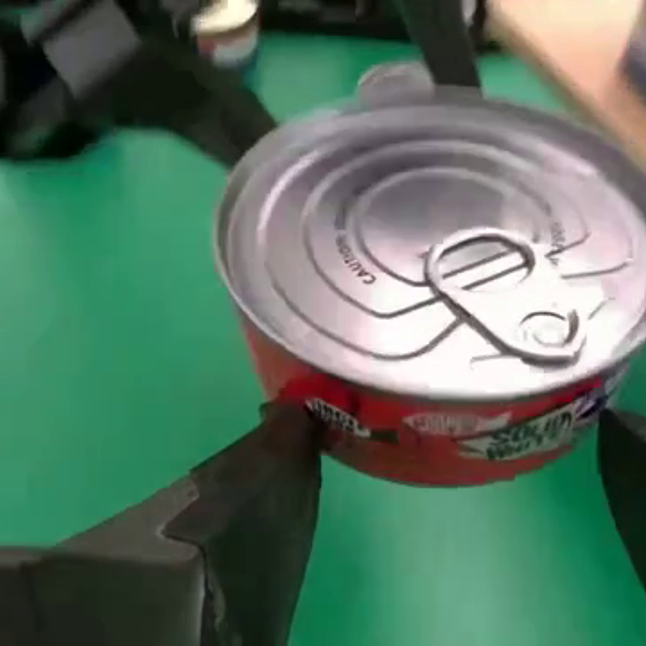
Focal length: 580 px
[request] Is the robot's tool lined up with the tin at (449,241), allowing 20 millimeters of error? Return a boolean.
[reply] False
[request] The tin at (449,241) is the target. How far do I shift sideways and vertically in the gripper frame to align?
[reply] 3 millimeters to the left, then 33 millimeters up
